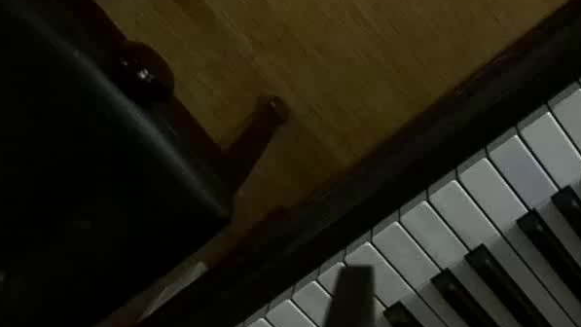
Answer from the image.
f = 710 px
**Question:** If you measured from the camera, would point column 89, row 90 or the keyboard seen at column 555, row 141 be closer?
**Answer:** The keyboard seen at column 555, row 141

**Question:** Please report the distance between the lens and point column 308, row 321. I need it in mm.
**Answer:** About 489 millimetres

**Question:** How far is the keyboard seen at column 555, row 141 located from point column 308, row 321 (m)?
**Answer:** About 0.21 metres

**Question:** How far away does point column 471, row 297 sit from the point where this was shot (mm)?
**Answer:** About 459 millimetres

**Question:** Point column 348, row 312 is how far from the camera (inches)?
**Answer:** About 5 inches

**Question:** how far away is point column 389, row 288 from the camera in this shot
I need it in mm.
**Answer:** About 471 millimetres

